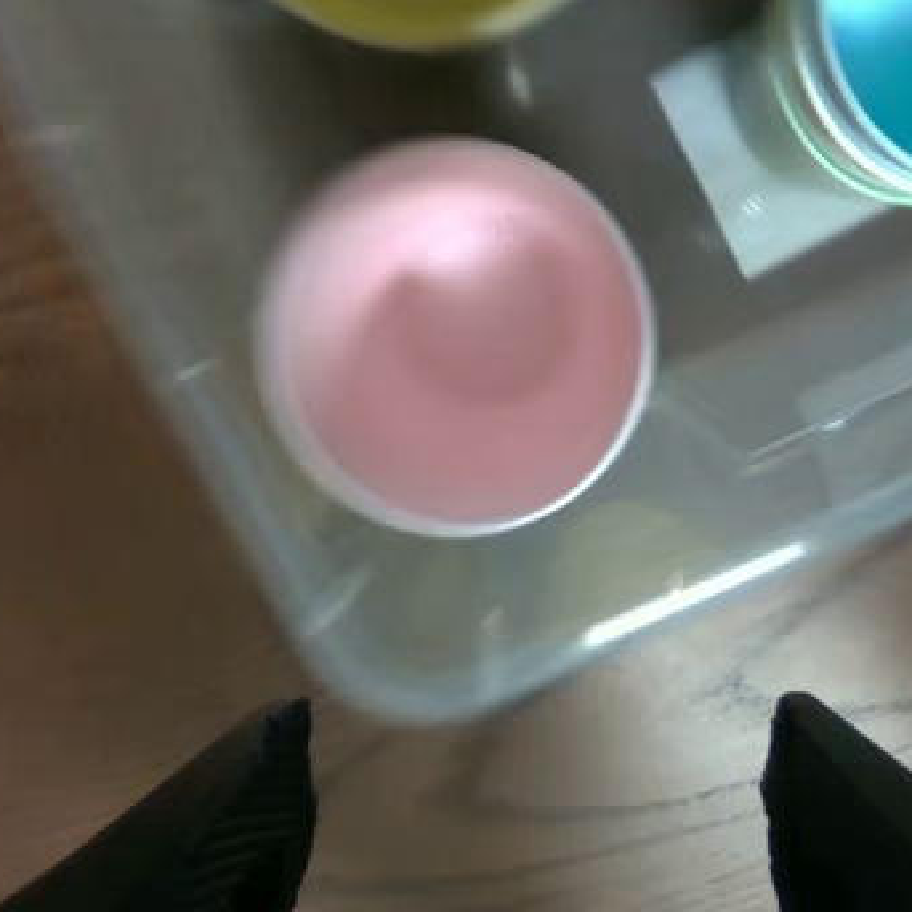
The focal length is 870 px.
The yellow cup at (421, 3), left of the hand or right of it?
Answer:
left
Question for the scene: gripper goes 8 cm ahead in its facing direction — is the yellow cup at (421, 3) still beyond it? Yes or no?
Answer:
yes
